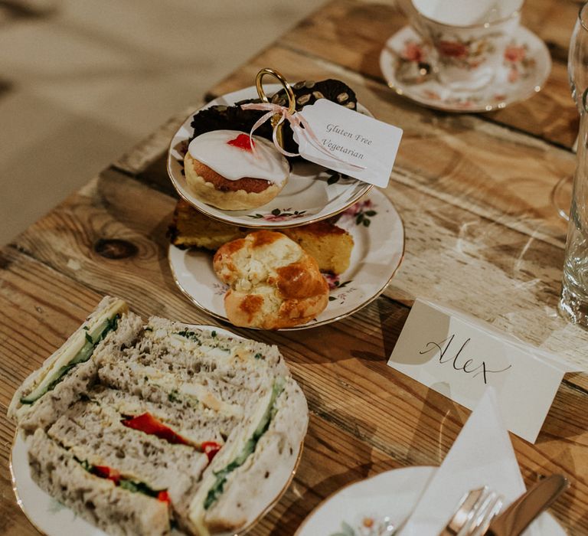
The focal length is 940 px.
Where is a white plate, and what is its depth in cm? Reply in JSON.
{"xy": [344, 288], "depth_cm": 69.4}
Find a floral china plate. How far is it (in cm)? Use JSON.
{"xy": [76, 525], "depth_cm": 56.4}
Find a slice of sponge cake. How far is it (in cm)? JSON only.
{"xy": [221, 233], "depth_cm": 70.4}
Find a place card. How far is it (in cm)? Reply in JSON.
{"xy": [478, 364], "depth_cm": 64.7}
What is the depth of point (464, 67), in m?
0.858
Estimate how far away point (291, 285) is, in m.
0.649
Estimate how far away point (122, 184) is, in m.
0.808
